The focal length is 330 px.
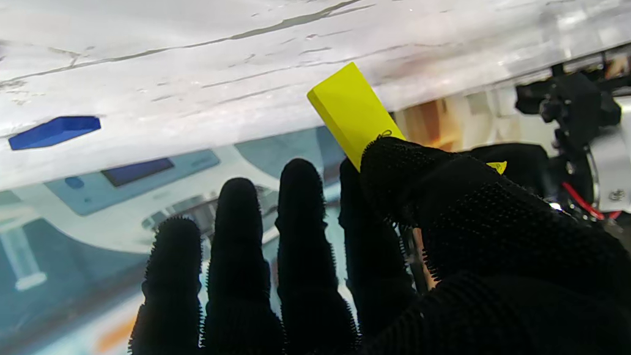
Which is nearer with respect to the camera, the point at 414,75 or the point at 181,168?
the point at 414,75

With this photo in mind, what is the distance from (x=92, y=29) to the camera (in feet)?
0.286

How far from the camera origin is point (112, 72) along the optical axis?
0.120 meters

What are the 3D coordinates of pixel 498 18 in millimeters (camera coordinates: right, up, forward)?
(103, 90, 182)

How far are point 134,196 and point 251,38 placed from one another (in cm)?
65.6

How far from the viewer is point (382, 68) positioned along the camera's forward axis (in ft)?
0.810

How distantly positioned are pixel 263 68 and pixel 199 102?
0.061 meters

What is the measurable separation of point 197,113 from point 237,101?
30 mm

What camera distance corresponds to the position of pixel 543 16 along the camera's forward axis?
205 millimetres

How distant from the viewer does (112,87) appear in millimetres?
137

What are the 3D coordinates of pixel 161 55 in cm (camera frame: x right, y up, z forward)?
(-5.2, 4.1, 11.5)

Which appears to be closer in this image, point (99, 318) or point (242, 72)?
point (242, 72)

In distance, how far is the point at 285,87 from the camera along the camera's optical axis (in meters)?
0.225

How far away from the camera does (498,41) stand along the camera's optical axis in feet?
0.838

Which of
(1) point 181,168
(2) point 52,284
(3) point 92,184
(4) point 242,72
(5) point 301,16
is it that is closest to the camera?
(5) point 301,16

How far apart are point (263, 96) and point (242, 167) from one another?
0.650 meters

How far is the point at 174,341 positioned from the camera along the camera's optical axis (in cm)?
9.5
